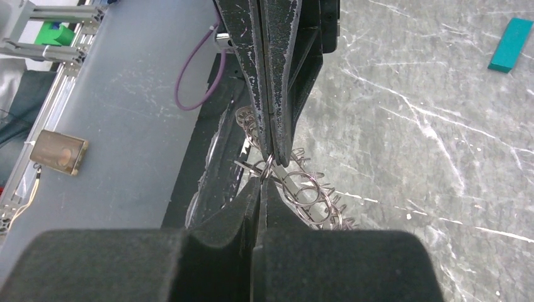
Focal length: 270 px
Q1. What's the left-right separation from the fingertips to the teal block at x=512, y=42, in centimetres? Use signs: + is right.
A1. 33.5

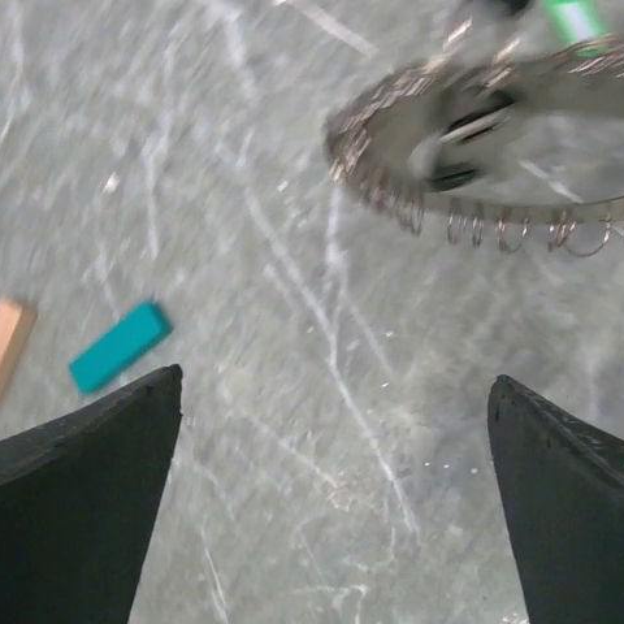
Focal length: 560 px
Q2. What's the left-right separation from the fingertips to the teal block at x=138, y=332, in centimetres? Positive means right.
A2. -14.0

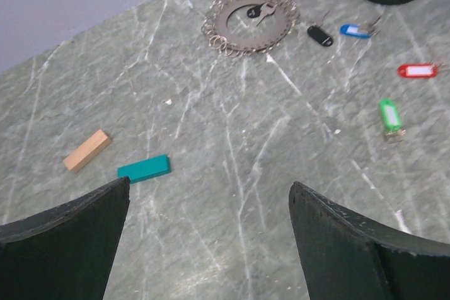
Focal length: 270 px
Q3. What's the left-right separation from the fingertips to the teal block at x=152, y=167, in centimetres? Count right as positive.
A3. -9.1

